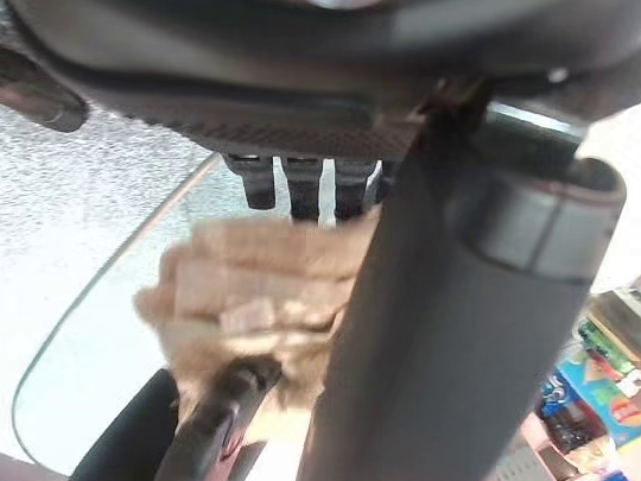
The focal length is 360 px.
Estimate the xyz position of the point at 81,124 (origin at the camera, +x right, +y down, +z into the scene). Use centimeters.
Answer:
(-35.6, -17.3, 54.8)

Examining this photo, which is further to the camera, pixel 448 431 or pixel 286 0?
pixel 448 431

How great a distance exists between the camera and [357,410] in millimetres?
73

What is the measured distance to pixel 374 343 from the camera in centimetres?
6.7

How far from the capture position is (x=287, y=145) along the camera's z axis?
0.263ft

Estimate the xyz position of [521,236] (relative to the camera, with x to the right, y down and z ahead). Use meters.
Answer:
(0.027, 0.000, 0.049)

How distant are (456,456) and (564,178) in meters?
0.05

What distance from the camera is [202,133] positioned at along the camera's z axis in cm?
7.4

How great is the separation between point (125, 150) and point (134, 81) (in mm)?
613

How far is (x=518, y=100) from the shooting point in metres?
0.05

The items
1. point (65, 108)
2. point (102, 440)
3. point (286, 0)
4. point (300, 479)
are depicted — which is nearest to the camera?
point (286, 0)

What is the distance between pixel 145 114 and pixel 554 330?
0.08m

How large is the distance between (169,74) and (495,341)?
0.06 m

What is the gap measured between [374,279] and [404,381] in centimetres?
1.9

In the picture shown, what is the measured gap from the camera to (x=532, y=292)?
0.05 m

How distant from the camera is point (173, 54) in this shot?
0.05 m

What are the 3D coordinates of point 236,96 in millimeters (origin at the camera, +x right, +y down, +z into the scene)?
(-13, -22, 56)

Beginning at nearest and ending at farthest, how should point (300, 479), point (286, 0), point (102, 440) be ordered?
point (286, 0)
point (300, 479)
point (102, 440)

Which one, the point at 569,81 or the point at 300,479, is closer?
the point at 569,81

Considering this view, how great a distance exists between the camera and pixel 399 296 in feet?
0.20

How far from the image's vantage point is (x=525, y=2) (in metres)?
0.04

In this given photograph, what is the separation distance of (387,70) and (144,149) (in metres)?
0.63

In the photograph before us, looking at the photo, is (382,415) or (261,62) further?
(382,415)
